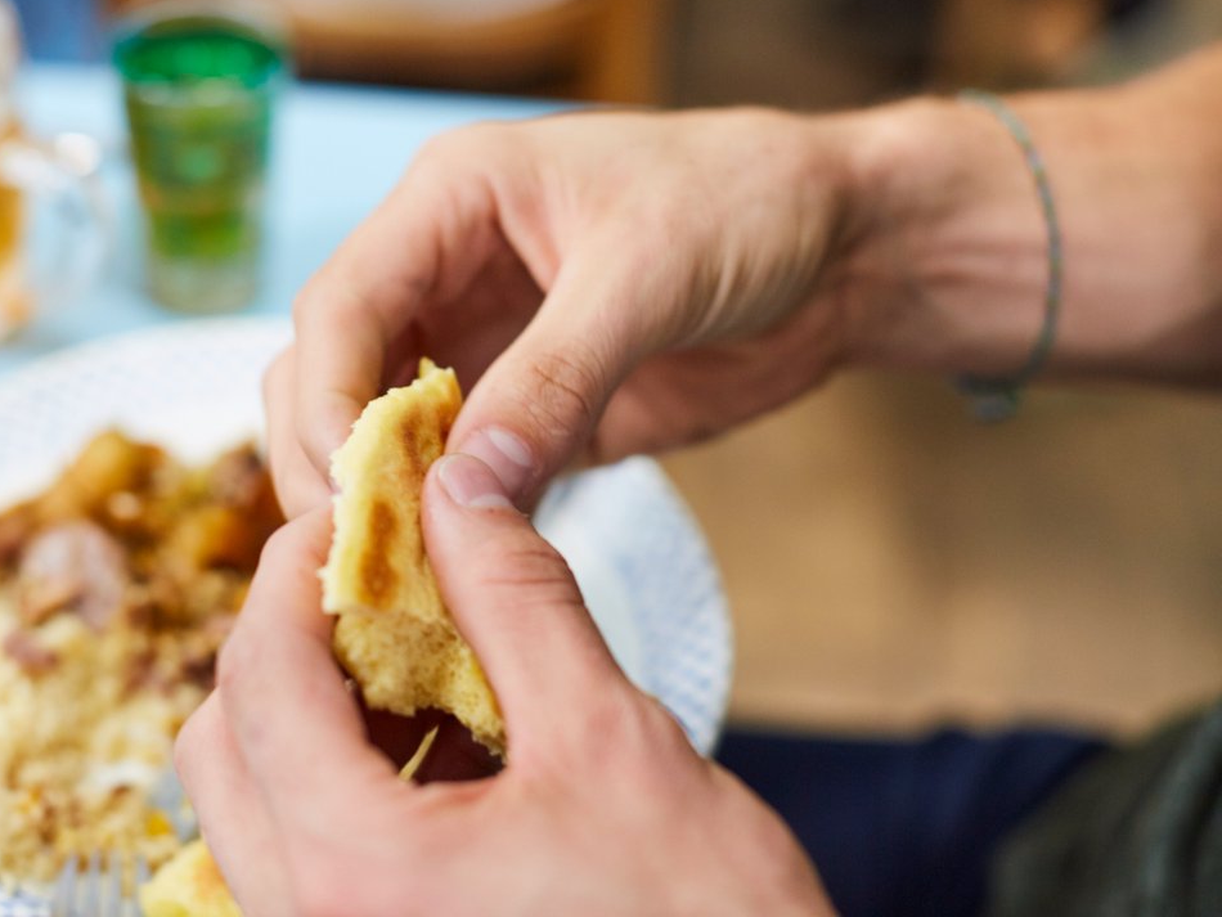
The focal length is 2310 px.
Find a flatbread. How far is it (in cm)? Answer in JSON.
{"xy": [398, 563], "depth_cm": 44.7}
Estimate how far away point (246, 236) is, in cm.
66.9
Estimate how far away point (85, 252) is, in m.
0.68
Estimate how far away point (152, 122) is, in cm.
64.5
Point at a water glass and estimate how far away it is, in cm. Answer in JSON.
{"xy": [202, 135], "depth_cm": 64.6}
